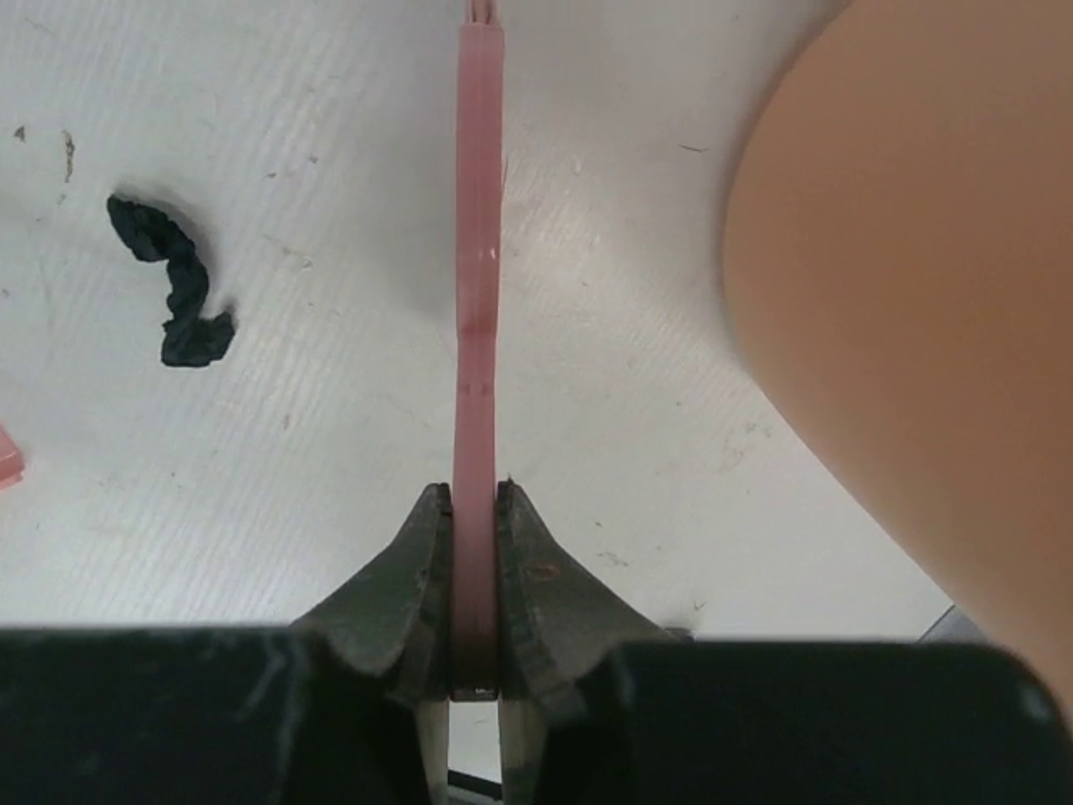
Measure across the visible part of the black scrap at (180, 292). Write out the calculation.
Actual size ≈ 6.1 cm
Opposite edges: (149, 206), (206, 364)
Size in the image = √((206 - 149)² + (364 - 206)²) = 168 px
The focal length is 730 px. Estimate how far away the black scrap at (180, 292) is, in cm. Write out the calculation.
Depth = focal length × actual size / size in the image = 730 × 6.1 / 168 = 26.5 cm
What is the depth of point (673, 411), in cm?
33.1
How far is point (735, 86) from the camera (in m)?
0.273
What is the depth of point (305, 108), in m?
0.259
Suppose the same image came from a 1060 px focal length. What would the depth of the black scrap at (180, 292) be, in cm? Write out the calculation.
Depth = focal length × actual size / size in the image = 1060 × 6.1 / 168 = 38.5 cm
